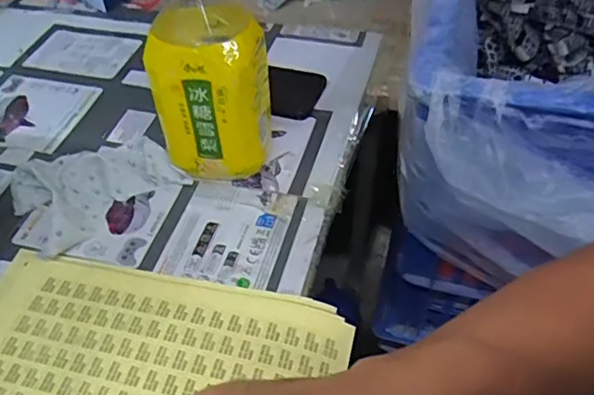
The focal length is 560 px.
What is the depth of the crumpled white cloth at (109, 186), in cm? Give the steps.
Endpoints: (11, 182), (192, 182)
Actual size ~ 17.4 cm
Size in the image = 192 - 11 = 181 px
Depth = focal length * actual size / size in the image = 560 * 17.4 / 181 = 53.8 cm
